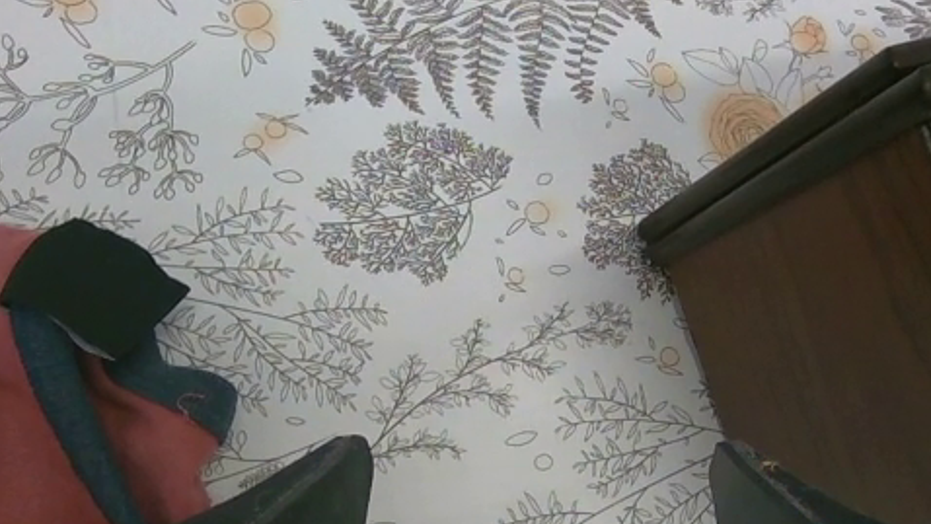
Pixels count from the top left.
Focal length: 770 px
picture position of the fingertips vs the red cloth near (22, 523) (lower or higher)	higher
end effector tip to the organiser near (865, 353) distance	9.9 cm
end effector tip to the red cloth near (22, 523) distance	15.4 cm
